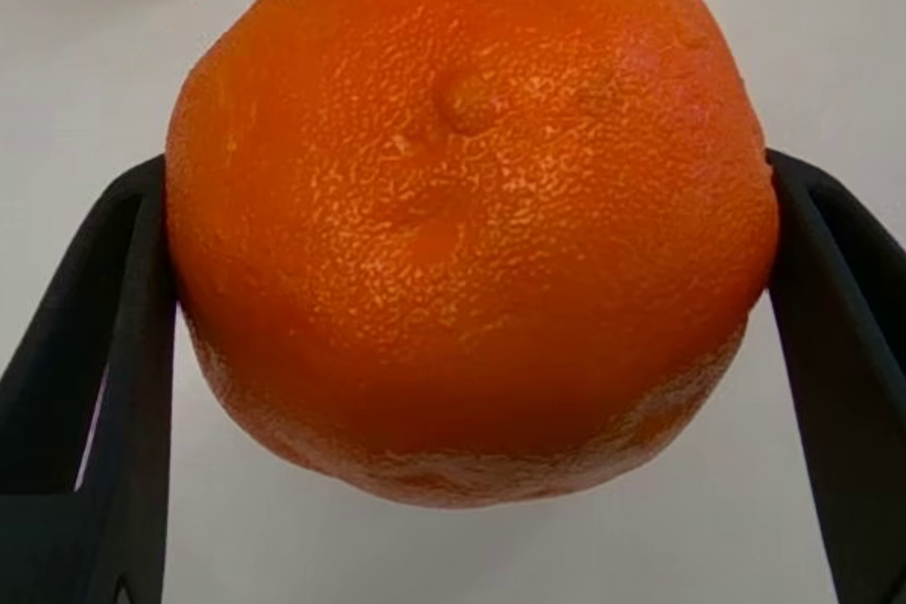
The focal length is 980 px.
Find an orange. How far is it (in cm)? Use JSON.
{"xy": [476, 204], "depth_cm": 8.8}
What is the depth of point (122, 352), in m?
0.092
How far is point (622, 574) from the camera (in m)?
0.232
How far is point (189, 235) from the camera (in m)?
0.103
